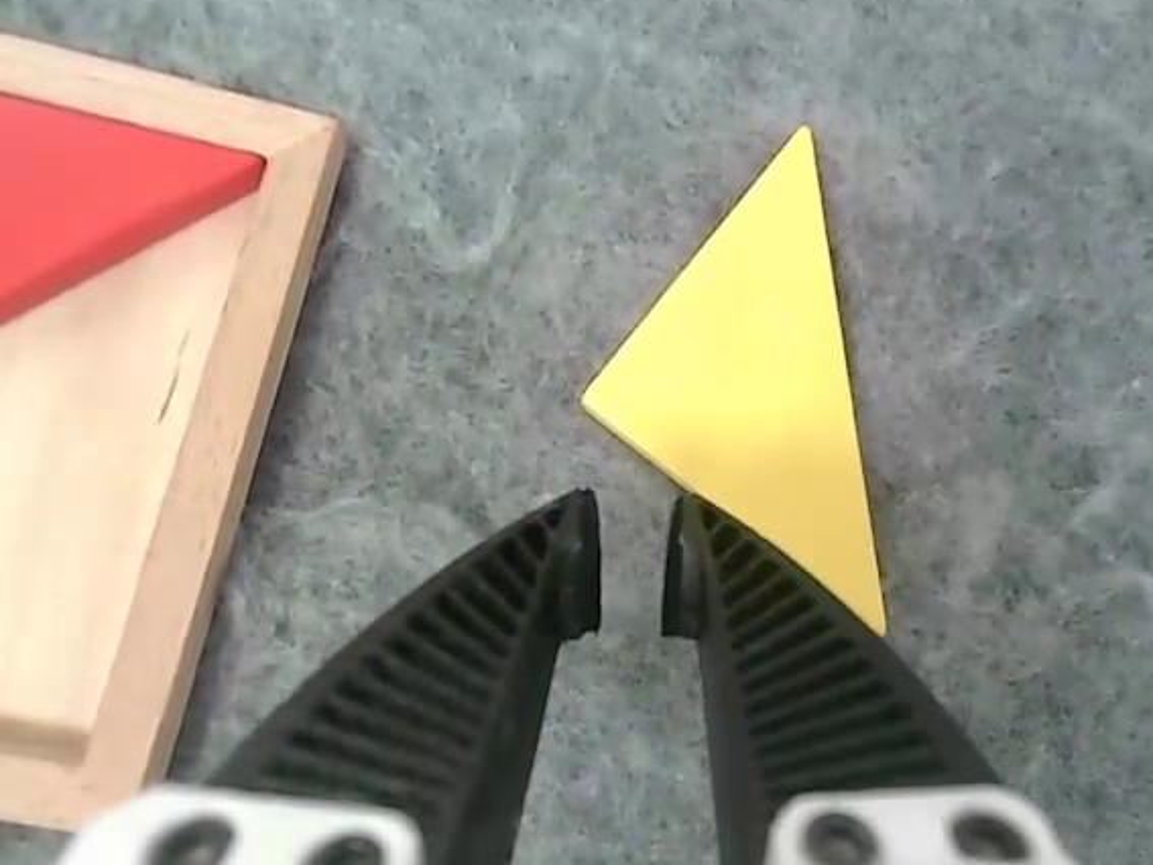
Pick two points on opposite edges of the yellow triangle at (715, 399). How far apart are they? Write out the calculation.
Actual size ≈ 4.8 cm
Edges: (597, 417), (848, 379)
Size in pixels = √((848 − 597)² + (417 − 379)²) = 254 px
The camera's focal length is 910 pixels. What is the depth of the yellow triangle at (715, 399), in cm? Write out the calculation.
Depth = focal length × actual size ÷ size in pixels = 910 × 4.8 ÷ 254 = 17.2 cm
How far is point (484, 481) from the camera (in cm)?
16.5
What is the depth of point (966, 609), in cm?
17.3
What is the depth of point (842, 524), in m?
0.166
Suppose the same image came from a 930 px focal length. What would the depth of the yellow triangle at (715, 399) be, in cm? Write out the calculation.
Depth = focal length × actual size ÷ size in pixels = 930 × 4.8 ÷ 254 = 17.6 cm
